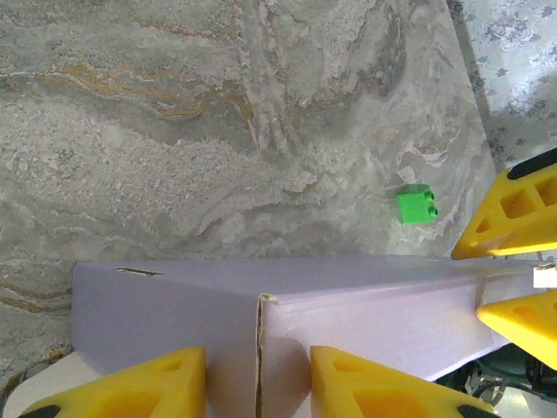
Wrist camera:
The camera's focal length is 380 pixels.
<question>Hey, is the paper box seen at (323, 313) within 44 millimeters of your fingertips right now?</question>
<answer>yes</answer>
